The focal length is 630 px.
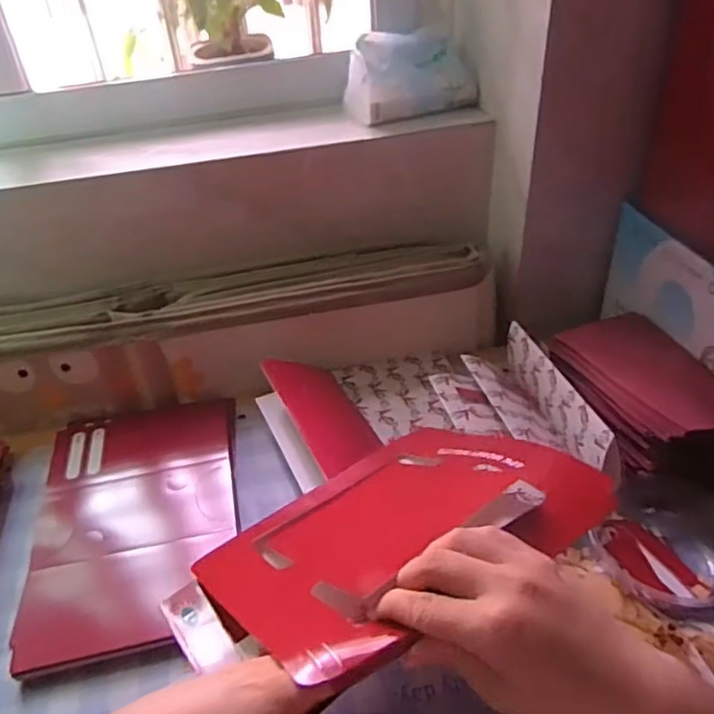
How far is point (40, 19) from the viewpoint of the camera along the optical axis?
0.927 m

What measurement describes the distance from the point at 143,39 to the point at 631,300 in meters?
0.797

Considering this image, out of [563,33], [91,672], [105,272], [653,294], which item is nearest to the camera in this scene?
[91,672]

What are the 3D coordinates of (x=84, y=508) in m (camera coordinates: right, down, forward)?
(-0.254, 0.141, 0.576)

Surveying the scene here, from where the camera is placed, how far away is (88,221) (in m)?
0.951

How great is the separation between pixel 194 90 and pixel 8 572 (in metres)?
0.698

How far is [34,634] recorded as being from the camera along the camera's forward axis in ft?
1.561

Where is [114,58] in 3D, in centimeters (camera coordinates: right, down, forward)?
(-37.3, -45.9, 98.0)

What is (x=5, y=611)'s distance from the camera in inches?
19.51

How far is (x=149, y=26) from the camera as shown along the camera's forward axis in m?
0.957

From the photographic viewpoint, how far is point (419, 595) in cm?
30.7

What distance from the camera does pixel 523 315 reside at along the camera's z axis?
730 millimetres

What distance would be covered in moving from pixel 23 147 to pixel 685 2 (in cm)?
78.0

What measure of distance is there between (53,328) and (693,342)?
2.048ft

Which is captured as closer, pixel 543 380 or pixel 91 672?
pixel 91 672

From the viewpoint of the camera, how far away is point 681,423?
502 mm

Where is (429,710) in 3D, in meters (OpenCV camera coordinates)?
(0.050, 0.243, 0.427)

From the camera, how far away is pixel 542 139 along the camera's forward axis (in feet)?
2.037

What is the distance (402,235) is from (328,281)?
1.223ft

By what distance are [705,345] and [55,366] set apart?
631 millimetres

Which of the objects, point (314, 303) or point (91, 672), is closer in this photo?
point (91, 672)

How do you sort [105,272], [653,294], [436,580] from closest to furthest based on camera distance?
[436,580] < [653,294] < [105,272]
